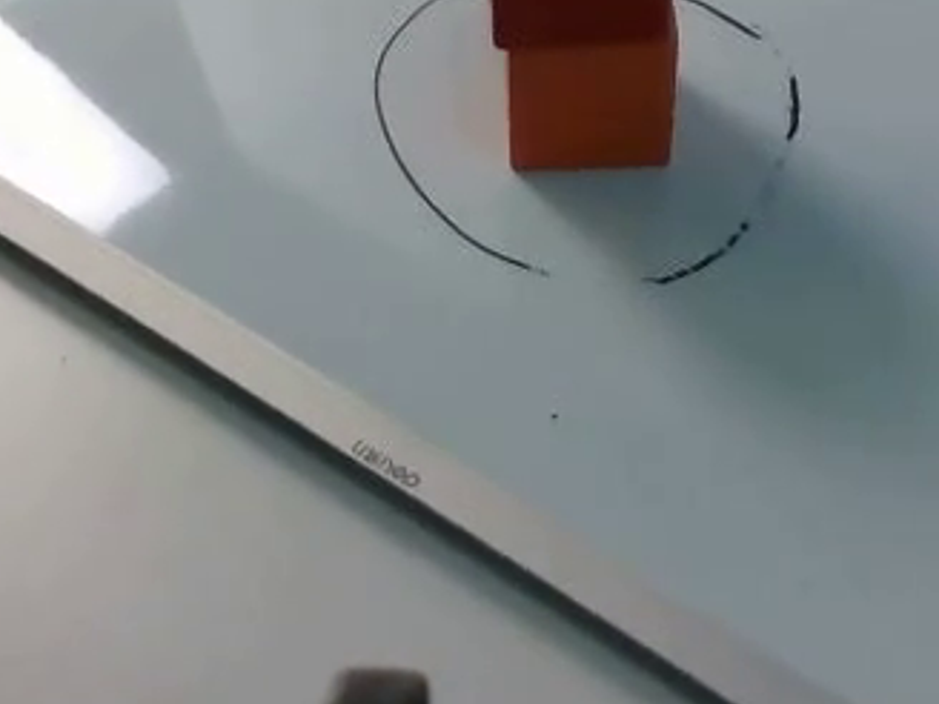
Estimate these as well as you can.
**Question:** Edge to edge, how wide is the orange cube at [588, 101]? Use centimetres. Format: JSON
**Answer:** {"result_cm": 4.7}

